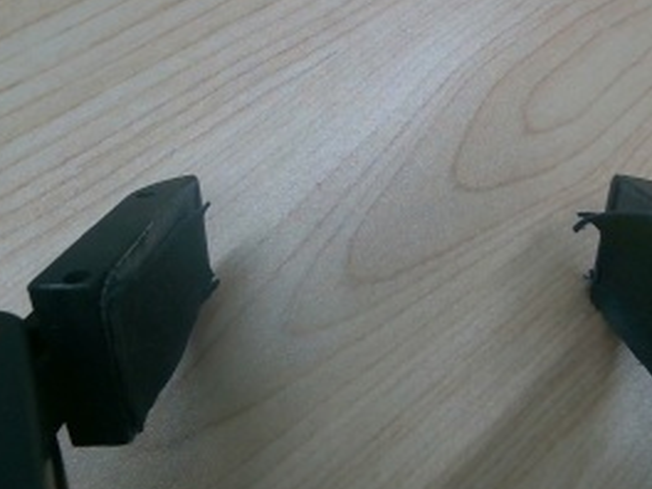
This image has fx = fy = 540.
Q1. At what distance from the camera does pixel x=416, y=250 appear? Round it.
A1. Close to 11 cm.

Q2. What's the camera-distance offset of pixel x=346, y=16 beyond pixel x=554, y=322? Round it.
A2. by 3 cm

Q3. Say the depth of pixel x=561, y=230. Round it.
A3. 10 cm, roughly.

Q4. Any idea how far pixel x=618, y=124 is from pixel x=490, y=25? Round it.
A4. Estimated: 4 cm.

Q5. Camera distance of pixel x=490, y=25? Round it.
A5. 13 cm.

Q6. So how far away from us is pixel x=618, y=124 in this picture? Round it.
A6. Depth: 11 cm.

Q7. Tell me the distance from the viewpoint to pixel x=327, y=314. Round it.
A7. That's 10 cm.

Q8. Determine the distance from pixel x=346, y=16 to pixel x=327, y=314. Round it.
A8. 8 cm or so.

